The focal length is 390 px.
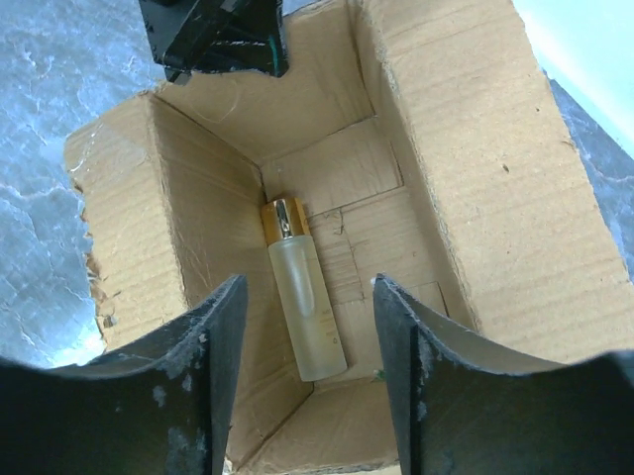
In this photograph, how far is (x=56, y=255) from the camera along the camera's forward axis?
38.2 cm

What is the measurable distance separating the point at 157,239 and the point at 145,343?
0.527ft

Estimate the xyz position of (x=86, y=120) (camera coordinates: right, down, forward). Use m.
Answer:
(-0.246, -0.127, 0.413)

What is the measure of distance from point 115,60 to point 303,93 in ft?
0.86

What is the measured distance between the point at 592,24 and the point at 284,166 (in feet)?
1.28

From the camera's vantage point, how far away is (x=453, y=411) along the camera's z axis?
6.7 cm

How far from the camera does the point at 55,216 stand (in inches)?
15.35

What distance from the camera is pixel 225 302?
0.378ft

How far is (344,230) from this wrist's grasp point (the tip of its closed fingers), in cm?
22.8

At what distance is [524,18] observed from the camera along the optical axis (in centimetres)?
48.7

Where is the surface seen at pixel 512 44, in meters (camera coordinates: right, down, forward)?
(0.107, -0.105, 0.207)

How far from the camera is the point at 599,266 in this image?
0.594 ft

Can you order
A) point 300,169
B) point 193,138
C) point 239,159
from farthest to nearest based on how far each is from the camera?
point 300,169 > point 239,159 > point 193,138

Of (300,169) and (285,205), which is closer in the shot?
(285,205)

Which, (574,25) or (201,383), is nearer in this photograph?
(201,383)

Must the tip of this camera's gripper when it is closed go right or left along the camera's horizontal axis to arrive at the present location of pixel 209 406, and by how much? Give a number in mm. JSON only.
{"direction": "left", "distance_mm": 24}

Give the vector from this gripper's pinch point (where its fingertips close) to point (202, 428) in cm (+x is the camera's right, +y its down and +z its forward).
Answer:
(-2.4, 2.7, -5.8)

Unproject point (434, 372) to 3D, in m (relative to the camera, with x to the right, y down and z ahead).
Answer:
(0.024, 0.027, 0.077)

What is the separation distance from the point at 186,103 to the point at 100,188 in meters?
0.08

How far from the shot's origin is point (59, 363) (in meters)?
0.36

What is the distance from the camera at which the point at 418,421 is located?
90 mm

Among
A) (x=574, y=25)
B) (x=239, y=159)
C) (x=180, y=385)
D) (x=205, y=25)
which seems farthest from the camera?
(x=574, y=25)

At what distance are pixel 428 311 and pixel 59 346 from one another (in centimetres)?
38.7

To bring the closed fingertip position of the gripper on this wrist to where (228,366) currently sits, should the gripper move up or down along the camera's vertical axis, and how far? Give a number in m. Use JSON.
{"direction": "down", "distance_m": 0.021}

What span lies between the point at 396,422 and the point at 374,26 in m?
0.22

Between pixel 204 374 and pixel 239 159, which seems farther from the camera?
pixel 239 159

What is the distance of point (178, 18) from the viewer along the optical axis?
0.578 ft
